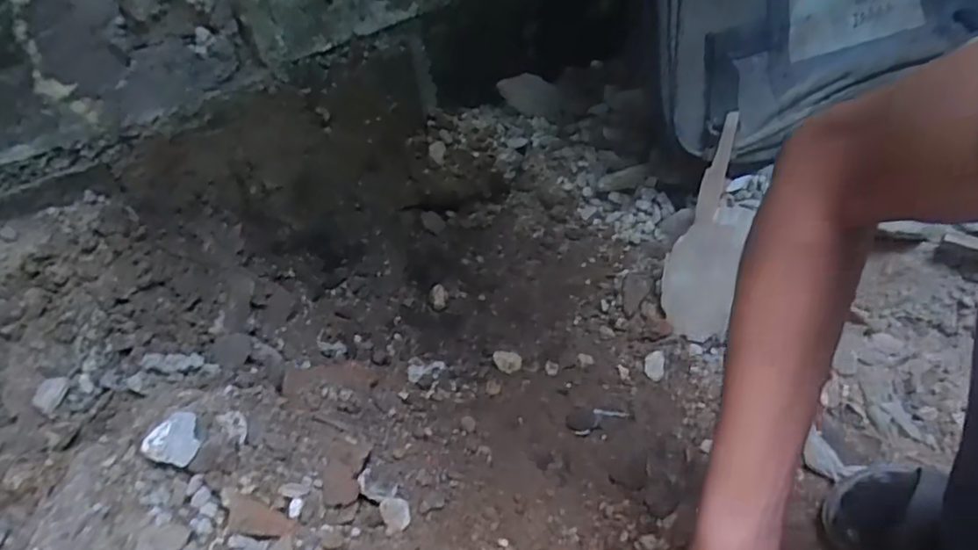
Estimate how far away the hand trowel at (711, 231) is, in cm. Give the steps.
Edges: (737, 111), (682, 336)
Real span: about 28.5 cm
Span in pixels = sqrt((737 - 682)^2 + (336 - 111)^2) = 232 px
Focal length: about 630 px
Depth = focal length * real span / span in pixels = 630 * 28.5 / 232 = 77.4 cm
